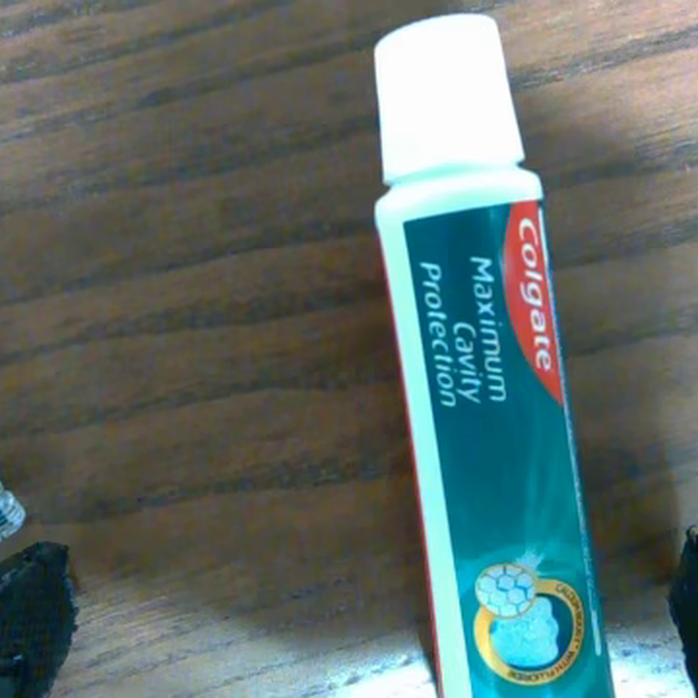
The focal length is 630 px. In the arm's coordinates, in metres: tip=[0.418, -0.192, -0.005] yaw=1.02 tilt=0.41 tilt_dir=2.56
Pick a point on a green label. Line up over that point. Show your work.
Green label: at (538, 656)
Where the gripper would land: (352, 564)
Error right in the picture ≈ 0.024 m
Error up in the picture ≈ -0.004 m
Picture right, in the arm's axes = (cos(yaw), sin(yaw)) = (cos(1.02), sin(1.02)) = (0.523, 0.852)
Picture up, in the arm's axes = (-sin(yaw), cos(yaw)) = (-0.852, 0.523)
Move = error right · picture right + error up · picture up = 0.024 · (0.523, 0.852) + (-0.004) · (-0.852, 0.523) = (0.016, 0.018) m
Goal = tip + move = (0.418, -0.192) + (0.016, 0.018) = (0.434, -0.174) m
Distance to move = √(0.016² + 0.018²) = 0.024 m
Lined up before the move (within 0.02 m)? 0.024 ≥ 0.02, so no
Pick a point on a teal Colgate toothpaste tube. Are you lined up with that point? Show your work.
Teal Colgate toothpaste tube: at (460, 214)
Where the gripper would land: (352, 564)
Error right in the picture ≈ 0.012 m
Error up in the picture ≈ 0.051 m
Picture right, in the arm's axes = (cos(yaw), sin(yaw)) = (cos(1.02), sin(1.02)) = (0.523, 0.852)
Picture up, in the arm's axes = (-sin(yaw), cos(yaw)) = (-0.852, 0.523)
Move = error right · picture right + error up · picture up = 0.012 · (0.523, 0.852) + 0.051 · (-0.852, 0.523) = (-0.037, 0.037) m
Goal = tip + move = (0.418, -0.192) + (-0.037, 0.037) = (0.381, -0.155) m
Distance to move = √((-0.037)² + 0.037²) = 0.052 m
Lined up (within 0.02 m)? 0.052 ≥ 0.02, so no
